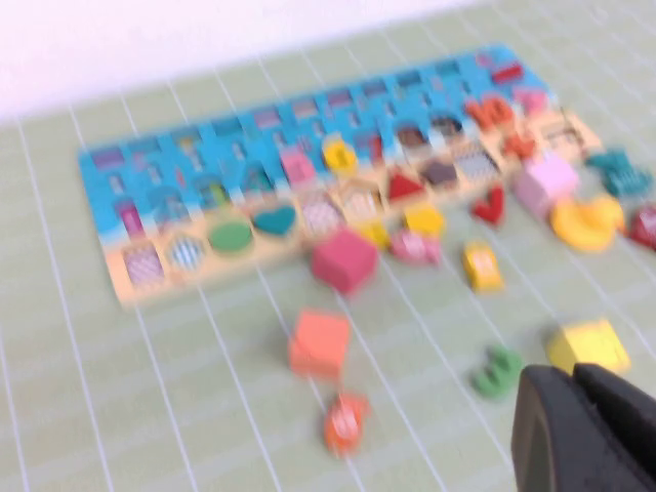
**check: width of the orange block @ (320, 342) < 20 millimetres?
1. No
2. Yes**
1

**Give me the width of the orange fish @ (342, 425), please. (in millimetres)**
24 millimetres.

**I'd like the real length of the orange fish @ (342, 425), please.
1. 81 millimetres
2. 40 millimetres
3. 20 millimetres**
2

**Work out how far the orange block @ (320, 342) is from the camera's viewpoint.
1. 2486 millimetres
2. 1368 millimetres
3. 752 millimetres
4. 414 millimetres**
4

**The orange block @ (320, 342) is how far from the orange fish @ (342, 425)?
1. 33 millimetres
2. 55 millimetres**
2

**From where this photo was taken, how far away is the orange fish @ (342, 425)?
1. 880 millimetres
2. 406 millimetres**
2

